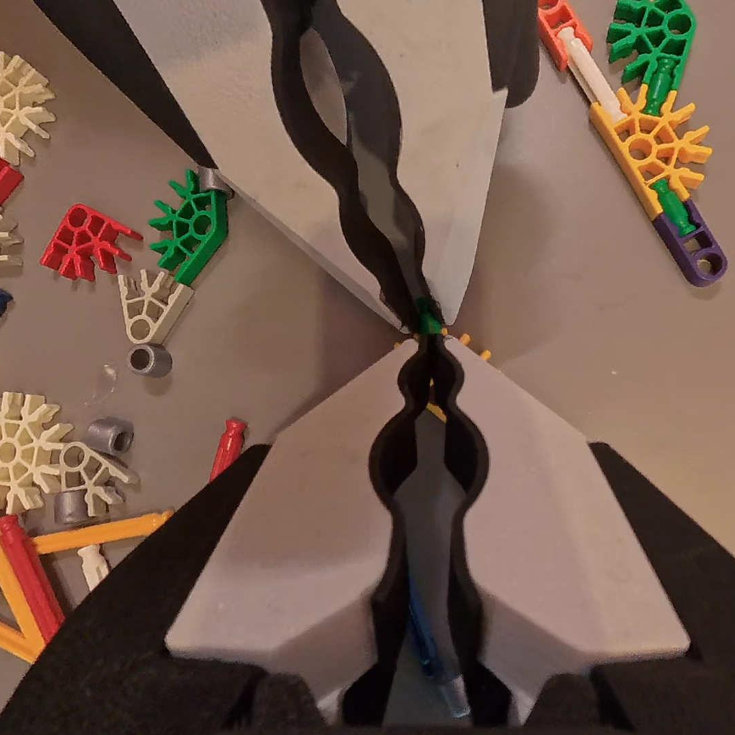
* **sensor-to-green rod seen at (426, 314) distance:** 156 millimeters
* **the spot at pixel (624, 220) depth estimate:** 154 millimeters
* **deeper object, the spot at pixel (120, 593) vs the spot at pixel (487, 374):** The spot at pixel (487, 374)
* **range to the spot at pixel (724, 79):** 152 millimeters
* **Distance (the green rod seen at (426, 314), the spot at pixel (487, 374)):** 48 millimeters
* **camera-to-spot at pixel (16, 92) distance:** 203 millimeters
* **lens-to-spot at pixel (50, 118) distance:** 204 millimeters
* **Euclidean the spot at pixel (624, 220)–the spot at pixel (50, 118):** 190 millimeters
